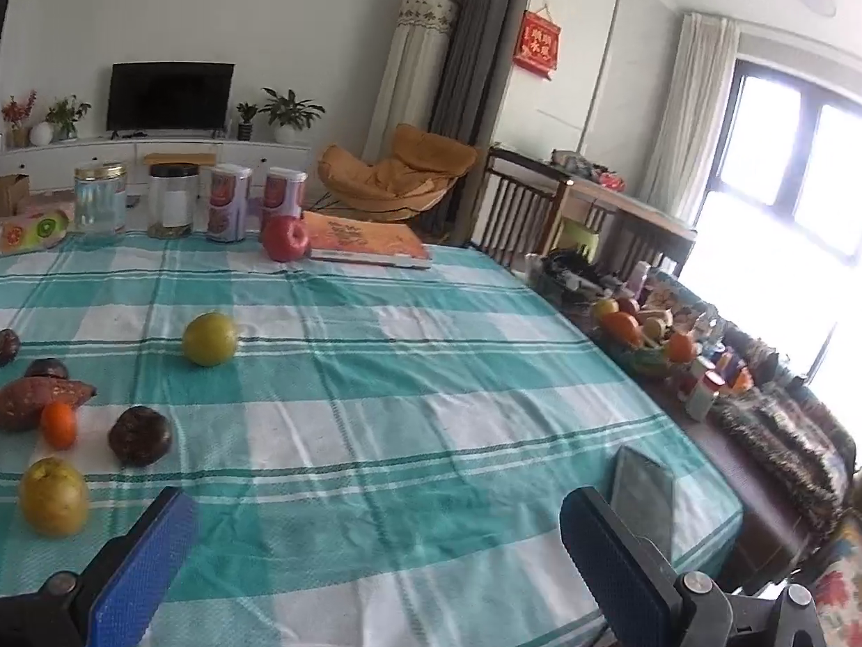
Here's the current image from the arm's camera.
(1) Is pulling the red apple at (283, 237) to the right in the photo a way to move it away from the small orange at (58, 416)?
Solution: yes
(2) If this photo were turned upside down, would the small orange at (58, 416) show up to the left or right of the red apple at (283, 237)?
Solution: right
